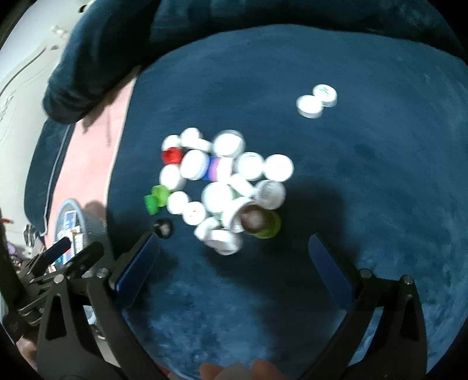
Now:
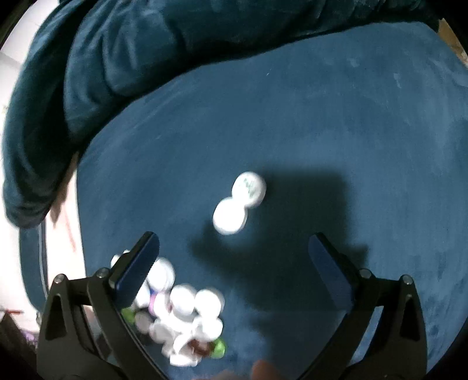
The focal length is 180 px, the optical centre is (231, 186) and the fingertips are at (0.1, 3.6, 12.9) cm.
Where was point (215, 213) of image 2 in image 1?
[297, 101]
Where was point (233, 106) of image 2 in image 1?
[318, 52]
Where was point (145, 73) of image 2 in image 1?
[248, 11]
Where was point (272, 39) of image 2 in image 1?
[349, 25]
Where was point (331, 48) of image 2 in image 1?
[386, 45]
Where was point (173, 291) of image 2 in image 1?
[238, 157]
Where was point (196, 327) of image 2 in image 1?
[258, 192]
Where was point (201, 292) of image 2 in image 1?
[273, 156]
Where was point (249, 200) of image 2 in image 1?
[326, 98]
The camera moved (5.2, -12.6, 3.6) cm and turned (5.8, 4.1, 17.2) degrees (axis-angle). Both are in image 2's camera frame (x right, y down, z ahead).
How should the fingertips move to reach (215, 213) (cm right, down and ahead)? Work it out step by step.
Match in image 1: (297, 101)
Lens distortion: too large to triangulate
Estimated depth ~ 16.6 cm
Right of the camera = (x - centre x) * depth / focal length = (215 - 231) * 16.6 / 180 = -1.5 cm
Down from the camera = (y - centre y) * depth / focal length = (213 - 186) * 16.6 / 180 = 2.5 cm
From the fingertips = (right, down, depth) - fingertips = (-1.5, 2.5, 16.6) - (0.1, 3.6, 12.9) = (-1.6, -1.1, 3.7) cm
Would the fingertips close on that exact spot? no
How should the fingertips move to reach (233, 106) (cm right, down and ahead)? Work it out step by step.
Match in image 1: (318, 52)
Lens distortion: too large to triangulate
Estimated depth ~ 19.4 cm
Right of the camera ~ 0.2 cm
Down from the camera ~ -9.3 cm
From the fingertips = (right, down, depth) - fingertips = (0.2, -9.3, 19.4) - (0.1, 3.6, 12.9) = (0.1, -12.9, 6.5) cm
Would the fingertips close on that exact spot? no
